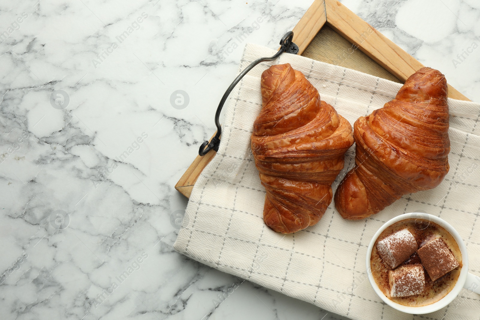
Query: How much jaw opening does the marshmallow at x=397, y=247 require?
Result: 0.024 meters
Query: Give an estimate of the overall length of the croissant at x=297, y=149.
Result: 0.139 meters
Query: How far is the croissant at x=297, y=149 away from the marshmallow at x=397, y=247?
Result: 0.114 meters
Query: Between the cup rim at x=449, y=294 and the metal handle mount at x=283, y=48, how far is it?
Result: 0.252 meters
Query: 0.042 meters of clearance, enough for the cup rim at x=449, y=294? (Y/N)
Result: N
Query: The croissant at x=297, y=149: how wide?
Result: 0.084 meters
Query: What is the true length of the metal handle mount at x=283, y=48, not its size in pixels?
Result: 0.141 meters
